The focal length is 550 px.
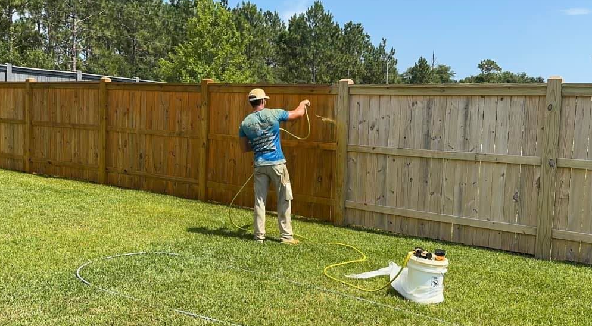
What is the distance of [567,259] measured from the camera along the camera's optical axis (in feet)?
18.5

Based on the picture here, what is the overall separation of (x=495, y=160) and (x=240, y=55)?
31.5 metres

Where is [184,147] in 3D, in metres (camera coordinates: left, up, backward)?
(1.75, 0.24, -8.51)

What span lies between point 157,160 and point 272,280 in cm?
484

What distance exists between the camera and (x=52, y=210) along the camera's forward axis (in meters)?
7.08

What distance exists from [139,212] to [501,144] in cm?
455

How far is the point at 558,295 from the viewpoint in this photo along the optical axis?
4.52 m

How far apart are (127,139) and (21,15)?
1195 inches

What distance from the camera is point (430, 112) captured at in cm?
634

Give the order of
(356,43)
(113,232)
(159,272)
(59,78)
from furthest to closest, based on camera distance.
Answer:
(356,43) > (59,78) > (113,232) > (159,272)

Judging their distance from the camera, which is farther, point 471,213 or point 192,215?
point 192,215

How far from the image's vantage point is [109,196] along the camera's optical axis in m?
8.26

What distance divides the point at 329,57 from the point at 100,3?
16.7 meters

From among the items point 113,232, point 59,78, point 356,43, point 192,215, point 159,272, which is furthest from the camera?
point 356,43

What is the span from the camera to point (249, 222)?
6.98 meters

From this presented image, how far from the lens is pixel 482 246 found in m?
6.06

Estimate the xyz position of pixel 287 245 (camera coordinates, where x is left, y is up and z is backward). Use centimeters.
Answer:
(9, -88, -584)

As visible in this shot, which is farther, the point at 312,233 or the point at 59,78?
the point at 59,78

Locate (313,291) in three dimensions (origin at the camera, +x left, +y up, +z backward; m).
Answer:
(-0.14, -1.02, -4.34)

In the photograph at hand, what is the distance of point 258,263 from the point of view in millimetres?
5065

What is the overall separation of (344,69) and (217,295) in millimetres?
38706

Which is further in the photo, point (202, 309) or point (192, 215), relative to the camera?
point (192, 215)

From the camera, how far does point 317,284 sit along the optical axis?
179 inches
